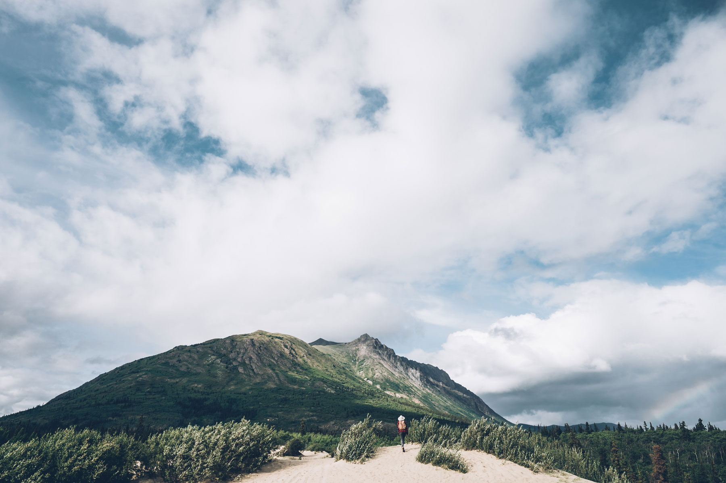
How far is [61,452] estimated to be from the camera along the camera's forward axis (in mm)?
17297

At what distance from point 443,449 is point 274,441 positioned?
12851 mm

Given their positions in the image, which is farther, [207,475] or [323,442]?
[323,442]

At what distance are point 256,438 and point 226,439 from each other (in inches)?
85.4

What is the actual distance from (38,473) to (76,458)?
4.73 feet

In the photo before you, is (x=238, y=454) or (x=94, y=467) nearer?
(x=94, y=467)

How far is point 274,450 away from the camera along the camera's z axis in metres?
26.4

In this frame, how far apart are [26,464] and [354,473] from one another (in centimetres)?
1553

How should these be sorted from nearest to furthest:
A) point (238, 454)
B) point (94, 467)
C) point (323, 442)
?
point (94, 467)
point (238, 454)
point (323, 442)

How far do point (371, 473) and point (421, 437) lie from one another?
8575 mm

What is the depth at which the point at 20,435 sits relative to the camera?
22266 millimetres

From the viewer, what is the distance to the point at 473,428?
25.2m

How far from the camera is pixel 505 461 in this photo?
69.7 feet

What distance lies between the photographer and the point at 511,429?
25.3 metres

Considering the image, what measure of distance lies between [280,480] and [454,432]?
13.9 m

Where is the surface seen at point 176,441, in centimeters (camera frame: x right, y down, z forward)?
(-1112, 1189, 2052)

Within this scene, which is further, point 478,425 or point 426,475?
point 478,425

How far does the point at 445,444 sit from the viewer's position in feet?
76.3

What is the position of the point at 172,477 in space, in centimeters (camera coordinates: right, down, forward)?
(-1070, 1329, 1938)

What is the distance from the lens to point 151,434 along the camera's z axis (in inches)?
1291

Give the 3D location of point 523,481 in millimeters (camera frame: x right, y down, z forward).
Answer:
(8468, 12665, 18219)

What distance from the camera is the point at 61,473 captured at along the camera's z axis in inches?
655

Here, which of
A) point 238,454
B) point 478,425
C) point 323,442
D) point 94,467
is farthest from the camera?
point 323,442
